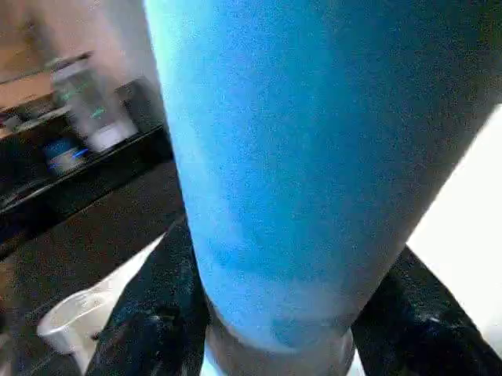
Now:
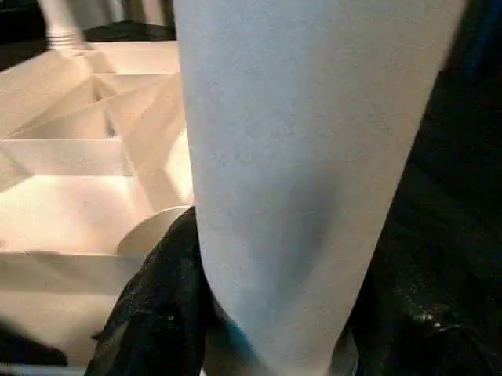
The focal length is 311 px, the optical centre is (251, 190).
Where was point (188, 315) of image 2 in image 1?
on the gripper
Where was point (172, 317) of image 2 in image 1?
on the gripper
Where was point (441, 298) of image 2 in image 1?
on the gripper
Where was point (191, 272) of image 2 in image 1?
on the gripper
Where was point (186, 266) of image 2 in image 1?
on the gripper
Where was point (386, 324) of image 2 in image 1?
on the gripper
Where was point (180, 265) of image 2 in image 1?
on the gripper
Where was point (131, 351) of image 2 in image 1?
on the gripper
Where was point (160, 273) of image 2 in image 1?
on the gripper
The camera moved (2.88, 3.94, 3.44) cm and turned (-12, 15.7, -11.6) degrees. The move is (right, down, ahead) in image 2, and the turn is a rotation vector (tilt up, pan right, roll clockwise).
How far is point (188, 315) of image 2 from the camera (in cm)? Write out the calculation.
Match in image 1: it moves with the camera, so can't triangulate
Estimated depth ≈ 6.5 cm
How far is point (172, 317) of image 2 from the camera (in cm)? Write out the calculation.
Match in image 1: it moves with the camera, so can't triangulate
Estimated depth ≈ 6.0 cm
